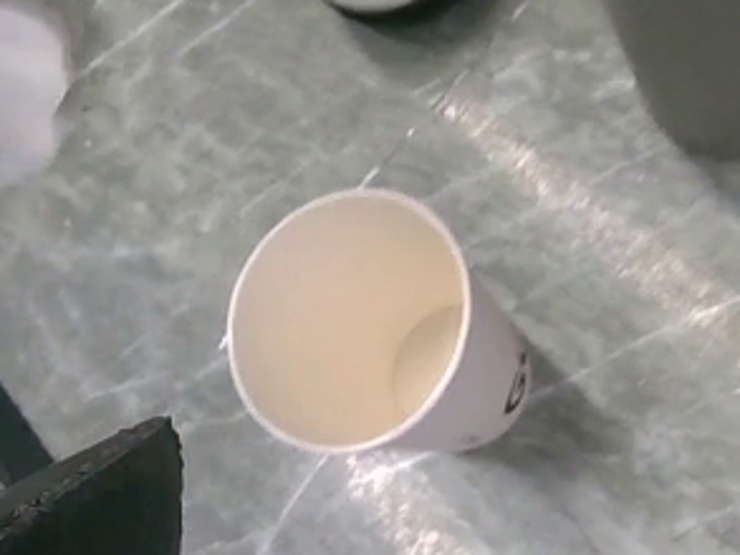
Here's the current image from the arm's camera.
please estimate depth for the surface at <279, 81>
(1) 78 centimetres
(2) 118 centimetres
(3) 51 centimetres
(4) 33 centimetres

3

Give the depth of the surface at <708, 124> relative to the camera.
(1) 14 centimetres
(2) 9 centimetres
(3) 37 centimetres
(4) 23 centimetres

3

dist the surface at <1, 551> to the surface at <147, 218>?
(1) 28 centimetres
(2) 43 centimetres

2

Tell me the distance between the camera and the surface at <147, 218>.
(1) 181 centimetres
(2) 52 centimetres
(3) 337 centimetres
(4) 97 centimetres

2

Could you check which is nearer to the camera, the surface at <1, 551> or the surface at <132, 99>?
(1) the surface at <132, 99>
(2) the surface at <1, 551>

2

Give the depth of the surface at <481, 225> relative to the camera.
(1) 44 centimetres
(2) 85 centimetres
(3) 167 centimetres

1

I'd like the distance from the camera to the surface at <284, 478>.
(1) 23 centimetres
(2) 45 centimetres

2

